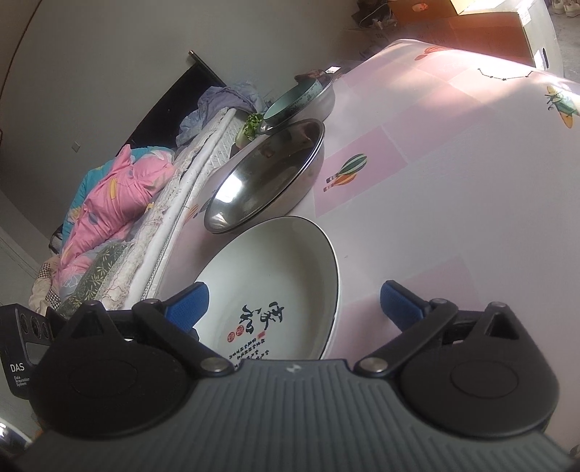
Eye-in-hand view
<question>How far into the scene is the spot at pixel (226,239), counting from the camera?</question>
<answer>Somewhere near 36.4 centimeters.</answer>
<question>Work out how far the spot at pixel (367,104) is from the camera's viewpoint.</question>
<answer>Close to 35.3 centimeters.</answer>
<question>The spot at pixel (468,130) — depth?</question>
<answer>The spot at pixel (468,130) sits about 19.0 centimeters away.</answer>
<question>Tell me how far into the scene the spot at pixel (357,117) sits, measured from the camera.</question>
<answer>34.4 centimeters from the camera.</answer>
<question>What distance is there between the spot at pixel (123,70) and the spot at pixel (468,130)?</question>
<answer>I'd say 235.0 centimeters.</answer>
